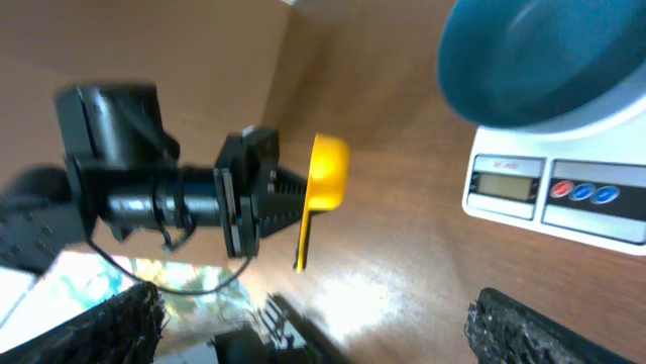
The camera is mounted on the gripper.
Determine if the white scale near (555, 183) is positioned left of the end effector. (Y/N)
N
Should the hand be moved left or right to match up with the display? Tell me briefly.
Going by the photo, right.
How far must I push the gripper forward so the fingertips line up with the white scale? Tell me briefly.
0.178 m in the pointing direction.
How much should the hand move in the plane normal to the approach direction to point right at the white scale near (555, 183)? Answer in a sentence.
You'd move 0.197 m to the right and 0.044 m down.
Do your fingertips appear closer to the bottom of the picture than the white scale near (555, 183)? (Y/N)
Y.
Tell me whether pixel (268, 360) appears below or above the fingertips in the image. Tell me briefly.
In the image, pixel (268, 360) is below the fingertips.
